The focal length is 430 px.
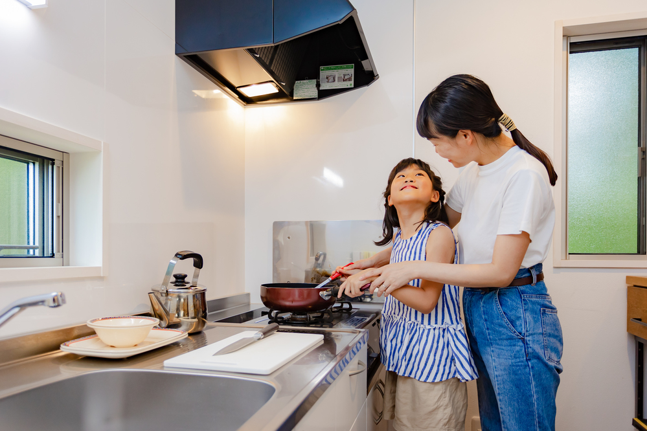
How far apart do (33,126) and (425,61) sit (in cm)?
142

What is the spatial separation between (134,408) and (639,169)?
6.34 ft

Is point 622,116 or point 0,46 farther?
point 622,116

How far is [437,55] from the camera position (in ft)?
5.74

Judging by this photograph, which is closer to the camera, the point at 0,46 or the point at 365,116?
the point at 0,46

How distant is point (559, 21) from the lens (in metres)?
1.65

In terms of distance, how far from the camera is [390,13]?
1.79 metres

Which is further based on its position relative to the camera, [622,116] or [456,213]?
[622,116]

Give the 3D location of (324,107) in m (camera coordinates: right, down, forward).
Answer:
(0.01, -0.46, 1.83)

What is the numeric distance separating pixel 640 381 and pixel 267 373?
155 centimetres

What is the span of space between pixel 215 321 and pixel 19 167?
65 cm

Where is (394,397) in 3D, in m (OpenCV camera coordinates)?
(0.19, 0.50, 1.17)

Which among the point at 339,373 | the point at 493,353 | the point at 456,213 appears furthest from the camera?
the point at 456,213

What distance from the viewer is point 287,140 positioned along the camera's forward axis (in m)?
1.87

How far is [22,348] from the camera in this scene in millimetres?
816

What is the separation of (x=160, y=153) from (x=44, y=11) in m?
0.46

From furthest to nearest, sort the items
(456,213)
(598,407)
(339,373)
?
(598,407)
(456,213)
(339,373)

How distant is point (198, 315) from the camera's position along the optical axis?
3.49ft

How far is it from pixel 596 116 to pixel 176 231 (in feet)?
5.54

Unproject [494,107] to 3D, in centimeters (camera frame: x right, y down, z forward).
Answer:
(42, -26, 105)

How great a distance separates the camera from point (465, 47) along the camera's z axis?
5.68 ft

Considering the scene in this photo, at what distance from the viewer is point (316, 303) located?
3.93 ft

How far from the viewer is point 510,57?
1691 mm
